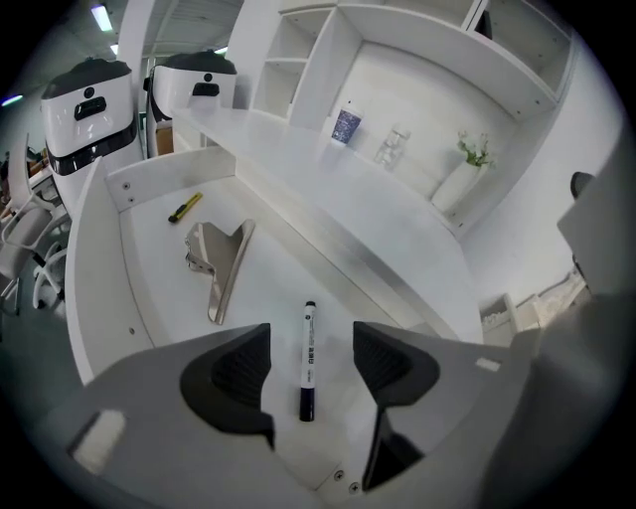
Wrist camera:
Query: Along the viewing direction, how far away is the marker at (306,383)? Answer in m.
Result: It's about 0.127 m away.
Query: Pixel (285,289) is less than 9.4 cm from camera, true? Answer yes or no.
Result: No.
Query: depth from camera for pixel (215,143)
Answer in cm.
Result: It's roughly 26.3 cm from the lens.
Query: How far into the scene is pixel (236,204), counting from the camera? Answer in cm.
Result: Estimated at 28.0 cm.
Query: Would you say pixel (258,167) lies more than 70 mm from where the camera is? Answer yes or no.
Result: Yes.
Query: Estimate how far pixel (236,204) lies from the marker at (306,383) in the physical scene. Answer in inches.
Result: That's roughly 12.5 in.
